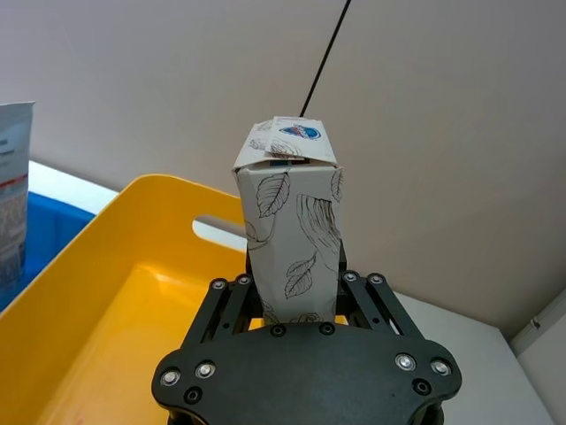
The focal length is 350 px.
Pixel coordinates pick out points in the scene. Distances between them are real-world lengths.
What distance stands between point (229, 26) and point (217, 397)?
0.376 meters

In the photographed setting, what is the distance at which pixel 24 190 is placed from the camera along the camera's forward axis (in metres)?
0.245

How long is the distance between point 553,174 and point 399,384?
461mm

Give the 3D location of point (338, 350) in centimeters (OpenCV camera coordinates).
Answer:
(1.7, 4.5, 11.2)

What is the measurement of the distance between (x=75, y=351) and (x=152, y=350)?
0.059 meters

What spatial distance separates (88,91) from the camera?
16.58 inches

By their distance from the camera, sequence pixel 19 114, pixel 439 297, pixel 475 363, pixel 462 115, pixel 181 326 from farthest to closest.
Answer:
pixel 439 297 > pixel 475 363 > pixel 462 115 > pixel 181 326 > pixel 19 114

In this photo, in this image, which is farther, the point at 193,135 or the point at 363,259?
the point at 363,259

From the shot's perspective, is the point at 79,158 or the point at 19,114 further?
the point at 79,158

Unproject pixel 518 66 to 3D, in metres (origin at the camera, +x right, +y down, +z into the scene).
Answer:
(0.255, -0.157, 0.375)

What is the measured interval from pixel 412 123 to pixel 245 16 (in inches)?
8.89

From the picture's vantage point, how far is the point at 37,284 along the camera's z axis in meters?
0.200

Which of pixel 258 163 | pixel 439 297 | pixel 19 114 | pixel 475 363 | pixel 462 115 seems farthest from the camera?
pixel 439 297

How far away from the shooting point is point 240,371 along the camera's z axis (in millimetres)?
105

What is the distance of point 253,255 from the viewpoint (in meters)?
0.128

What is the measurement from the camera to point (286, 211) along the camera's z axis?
0.118 meters

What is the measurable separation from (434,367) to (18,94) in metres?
0.534

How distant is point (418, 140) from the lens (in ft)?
1.397

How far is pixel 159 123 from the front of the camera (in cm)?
43.8

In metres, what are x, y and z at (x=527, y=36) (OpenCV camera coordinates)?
(0.253, -0.182, 0.359)

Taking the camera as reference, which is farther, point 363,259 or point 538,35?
point 363,259

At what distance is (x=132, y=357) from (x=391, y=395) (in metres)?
0.257

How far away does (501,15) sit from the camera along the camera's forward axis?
13.82 inches
